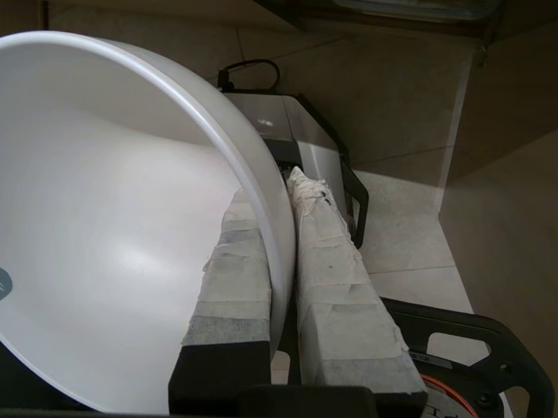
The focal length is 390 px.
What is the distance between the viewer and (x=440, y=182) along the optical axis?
1.068 m

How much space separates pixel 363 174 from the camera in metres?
1.109

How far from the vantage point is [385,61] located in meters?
1.019

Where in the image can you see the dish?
(87,215)

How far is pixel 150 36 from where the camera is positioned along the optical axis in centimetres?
113.6

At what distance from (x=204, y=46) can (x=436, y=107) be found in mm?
651

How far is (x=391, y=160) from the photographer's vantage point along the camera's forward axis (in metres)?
1.083

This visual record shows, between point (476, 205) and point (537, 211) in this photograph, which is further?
point (476, 205)

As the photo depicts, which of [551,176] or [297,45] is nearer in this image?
[551,176]

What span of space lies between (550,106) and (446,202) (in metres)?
0.528

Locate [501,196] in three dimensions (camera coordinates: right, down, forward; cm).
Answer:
(31.6, -1.7, 58.3)

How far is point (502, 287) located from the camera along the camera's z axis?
52.5 cm

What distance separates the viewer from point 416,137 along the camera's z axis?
1054 mm

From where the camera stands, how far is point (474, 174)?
29.54 inches

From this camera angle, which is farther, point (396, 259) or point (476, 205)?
point (396, 259)

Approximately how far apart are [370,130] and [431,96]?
0.166 meters

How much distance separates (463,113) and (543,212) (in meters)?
0.564

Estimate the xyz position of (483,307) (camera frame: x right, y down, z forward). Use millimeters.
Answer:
(294, 143, 587)
